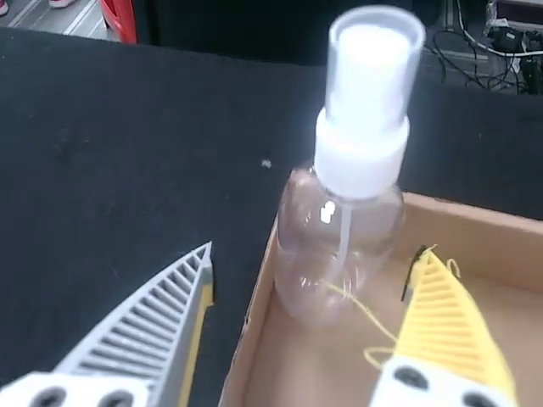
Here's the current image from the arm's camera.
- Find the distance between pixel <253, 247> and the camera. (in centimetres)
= 21.9
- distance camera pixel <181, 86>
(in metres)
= 0.290
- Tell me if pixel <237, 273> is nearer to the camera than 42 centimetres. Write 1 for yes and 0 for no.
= 1
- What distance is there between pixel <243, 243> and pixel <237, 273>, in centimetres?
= 1.8
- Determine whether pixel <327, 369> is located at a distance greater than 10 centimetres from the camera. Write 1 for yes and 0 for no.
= 1
